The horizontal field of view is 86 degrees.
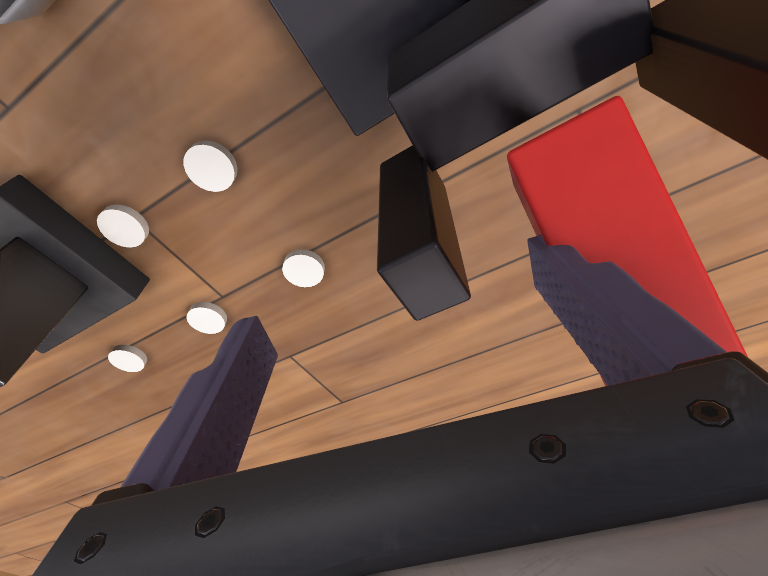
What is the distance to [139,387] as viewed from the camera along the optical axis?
0.483 metres

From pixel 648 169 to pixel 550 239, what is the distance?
0.033 m

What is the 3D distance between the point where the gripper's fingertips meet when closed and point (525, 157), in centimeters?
6.6

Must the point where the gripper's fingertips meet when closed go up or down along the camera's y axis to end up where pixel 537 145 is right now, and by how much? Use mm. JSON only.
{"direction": "up", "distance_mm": 50}

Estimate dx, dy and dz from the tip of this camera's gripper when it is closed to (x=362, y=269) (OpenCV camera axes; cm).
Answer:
(-2.3, -2.1, 21.5)

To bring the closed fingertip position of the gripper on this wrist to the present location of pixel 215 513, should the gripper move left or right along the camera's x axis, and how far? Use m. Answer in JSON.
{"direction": "left", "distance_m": 0.029}

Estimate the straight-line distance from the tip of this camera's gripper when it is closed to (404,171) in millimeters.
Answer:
66

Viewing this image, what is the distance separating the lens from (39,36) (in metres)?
0.252

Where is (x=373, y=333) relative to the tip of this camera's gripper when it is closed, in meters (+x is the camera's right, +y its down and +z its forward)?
(-0.015, 0.042, 0.269)

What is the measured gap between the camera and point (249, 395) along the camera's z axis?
5.23 inches

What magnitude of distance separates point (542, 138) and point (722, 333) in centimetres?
7.7

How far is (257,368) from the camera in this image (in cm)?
14.3

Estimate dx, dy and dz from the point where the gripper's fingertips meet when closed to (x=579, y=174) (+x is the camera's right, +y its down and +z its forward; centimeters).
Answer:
(5.6, -4.0, -2.7)

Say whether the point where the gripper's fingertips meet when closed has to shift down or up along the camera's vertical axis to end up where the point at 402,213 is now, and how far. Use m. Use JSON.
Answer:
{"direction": "up", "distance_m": 0.034}

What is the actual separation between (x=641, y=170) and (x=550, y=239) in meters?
0.031

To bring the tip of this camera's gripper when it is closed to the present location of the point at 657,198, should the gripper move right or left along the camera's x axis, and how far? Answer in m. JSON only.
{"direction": "right", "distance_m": 0.076}

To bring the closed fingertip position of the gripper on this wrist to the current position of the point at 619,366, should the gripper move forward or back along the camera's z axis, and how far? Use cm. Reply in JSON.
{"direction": "back", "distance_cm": 6.1}

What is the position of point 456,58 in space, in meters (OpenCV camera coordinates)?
(0.029, -0.090, 0.161)

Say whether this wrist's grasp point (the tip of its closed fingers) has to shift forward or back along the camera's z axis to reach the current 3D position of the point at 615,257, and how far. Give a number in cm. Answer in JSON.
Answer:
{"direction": "back", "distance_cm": 2.9}

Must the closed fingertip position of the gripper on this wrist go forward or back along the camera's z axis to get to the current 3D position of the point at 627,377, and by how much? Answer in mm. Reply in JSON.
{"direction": "back", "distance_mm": 65}
